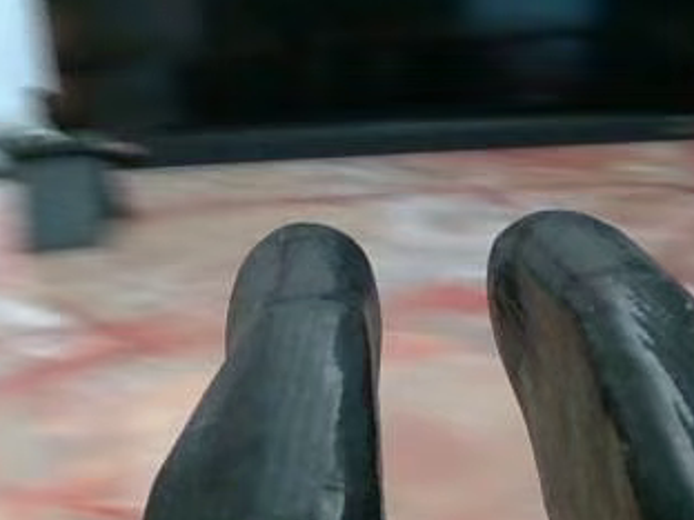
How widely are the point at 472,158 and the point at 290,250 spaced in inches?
35.29

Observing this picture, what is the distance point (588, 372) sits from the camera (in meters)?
0.071

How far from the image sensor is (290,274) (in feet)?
0.298

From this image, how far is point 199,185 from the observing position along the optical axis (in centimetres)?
90.6

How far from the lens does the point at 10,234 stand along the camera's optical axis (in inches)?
30.73

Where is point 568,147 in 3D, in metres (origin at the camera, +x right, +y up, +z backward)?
(0.245, 0.123, -1.007)

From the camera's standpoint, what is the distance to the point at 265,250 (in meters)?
0.100

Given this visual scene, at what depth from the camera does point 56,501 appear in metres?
0.368

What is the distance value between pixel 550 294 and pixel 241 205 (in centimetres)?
76.3

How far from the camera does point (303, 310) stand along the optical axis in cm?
8.2

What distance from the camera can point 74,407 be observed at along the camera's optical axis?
44.7 centimetres

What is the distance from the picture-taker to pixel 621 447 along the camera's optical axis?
0.064m

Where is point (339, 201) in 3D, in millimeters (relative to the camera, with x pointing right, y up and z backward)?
(-7, 53, -827)

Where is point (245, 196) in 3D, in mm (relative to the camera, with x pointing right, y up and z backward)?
(-95, 59, -857)
